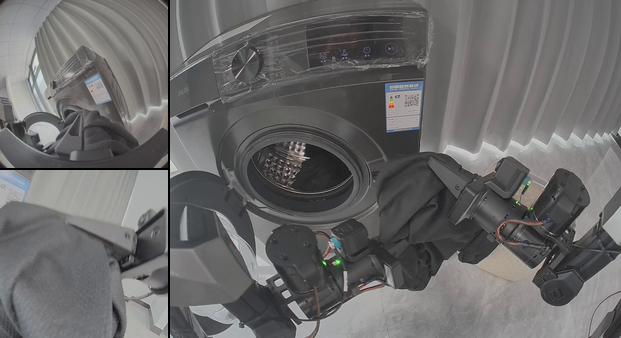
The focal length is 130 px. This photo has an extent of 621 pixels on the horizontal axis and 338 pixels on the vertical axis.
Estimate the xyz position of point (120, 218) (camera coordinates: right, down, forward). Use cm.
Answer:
(67.1, -65.1, 228.0)

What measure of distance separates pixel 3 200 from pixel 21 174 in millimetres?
57

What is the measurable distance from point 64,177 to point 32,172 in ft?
2.287

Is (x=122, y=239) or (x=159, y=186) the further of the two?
(x=159, y=186)

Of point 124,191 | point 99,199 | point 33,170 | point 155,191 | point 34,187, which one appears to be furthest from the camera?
point 155,191

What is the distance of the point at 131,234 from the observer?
0.417 feet

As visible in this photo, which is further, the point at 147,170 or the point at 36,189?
the point at 147,170

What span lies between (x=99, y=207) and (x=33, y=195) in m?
0.832

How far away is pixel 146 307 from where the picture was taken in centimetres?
225.5

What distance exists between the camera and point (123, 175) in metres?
1.687

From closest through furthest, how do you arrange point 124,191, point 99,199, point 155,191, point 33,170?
point 33,170, point 99,199, point 124,191, point 155,191

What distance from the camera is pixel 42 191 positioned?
0.753 m

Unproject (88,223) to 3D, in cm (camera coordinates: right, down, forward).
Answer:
(0.5, -3.0, 12.4)

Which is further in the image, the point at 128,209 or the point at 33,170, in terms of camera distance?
the point at 128,209

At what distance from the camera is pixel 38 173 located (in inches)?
27.78

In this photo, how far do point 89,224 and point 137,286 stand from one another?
2.497 metres

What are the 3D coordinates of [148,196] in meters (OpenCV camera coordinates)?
(1.295, -1.133, 2.300)

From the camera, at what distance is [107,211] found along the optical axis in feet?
5.329

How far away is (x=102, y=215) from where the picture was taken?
5.061ft

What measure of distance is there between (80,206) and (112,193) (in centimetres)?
72.5

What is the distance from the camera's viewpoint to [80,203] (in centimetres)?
105.7

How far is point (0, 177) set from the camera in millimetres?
154

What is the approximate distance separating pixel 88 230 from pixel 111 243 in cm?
2.5
